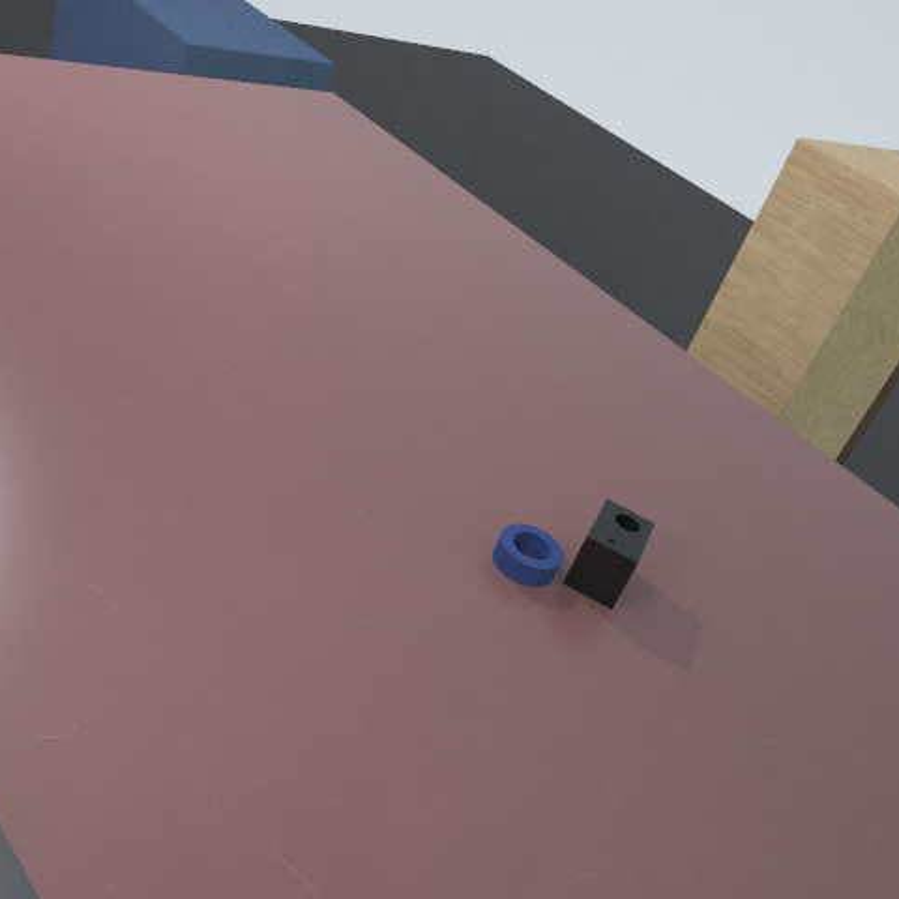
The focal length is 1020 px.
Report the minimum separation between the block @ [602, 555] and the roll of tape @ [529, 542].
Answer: 0.8 centimetres
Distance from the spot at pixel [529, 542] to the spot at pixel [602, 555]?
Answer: 6.4 centimetres
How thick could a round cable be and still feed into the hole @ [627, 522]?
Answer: 2.2 centimetres
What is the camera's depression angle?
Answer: 31°
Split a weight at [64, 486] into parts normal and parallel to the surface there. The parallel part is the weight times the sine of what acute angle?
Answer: 0°
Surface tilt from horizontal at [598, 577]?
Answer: 90°
